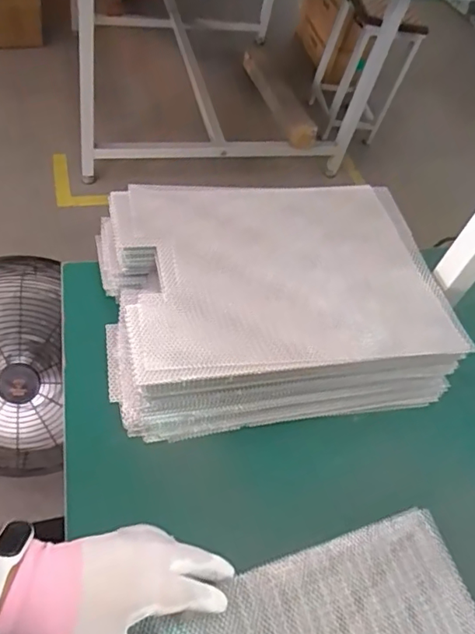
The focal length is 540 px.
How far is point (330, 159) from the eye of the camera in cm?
186.4

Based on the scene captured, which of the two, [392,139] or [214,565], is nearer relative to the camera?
[214,565]

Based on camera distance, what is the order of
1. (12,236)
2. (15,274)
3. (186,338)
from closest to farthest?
(186,338), (15,274), (12,236)

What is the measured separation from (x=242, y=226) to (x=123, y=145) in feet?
4.06

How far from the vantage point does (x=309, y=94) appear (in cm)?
221.7

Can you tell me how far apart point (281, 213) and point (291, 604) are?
1.291ft

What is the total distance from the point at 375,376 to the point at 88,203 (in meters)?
1.35

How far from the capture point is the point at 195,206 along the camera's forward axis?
61.5 cm

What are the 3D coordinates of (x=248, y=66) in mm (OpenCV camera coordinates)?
(46, -1007, 2073)

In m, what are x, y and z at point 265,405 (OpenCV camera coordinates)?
(0.027, 0.086, 0.547)

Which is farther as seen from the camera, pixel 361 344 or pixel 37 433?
pixel 37 433

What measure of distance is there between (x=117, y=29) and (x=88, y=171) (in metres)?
1.01

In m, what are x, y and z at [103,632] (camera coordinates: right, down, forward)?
(-0.094, 0.218, 0.391)

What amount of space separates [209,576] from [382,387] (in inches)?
9.97

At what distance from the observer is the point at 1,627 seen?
381 millimetres

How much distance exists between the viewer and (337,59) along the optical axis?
2071 mm

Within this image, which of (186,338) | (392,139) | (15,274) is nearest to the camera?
(186,338)

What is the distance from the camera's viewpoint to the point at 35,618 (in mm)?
386

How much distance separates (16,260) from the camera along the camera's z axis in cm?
100.4

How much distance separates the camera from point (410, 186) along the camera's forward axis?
2085 mm

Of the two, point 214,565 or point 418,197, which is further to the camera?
point 418,197

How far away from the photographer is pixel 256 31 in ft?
7.10

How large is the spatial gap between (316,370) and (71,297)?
278 millimetres
